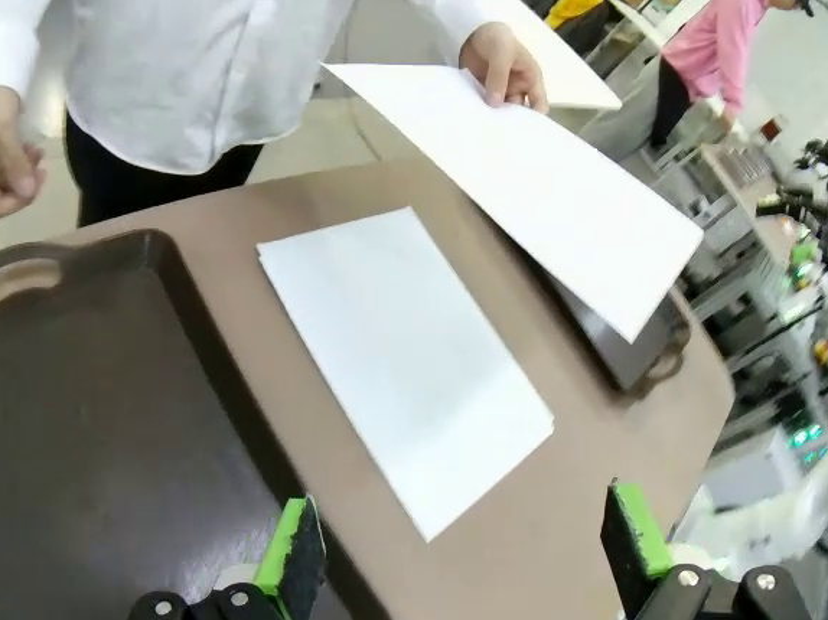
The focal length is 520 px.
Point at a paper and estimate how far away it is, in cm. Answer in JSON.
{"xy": [446, 413], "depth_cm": 50.2}
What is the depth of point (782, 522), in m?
0.674
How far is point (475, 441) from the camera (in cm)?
50.7
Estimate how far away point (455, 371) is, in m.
0.533
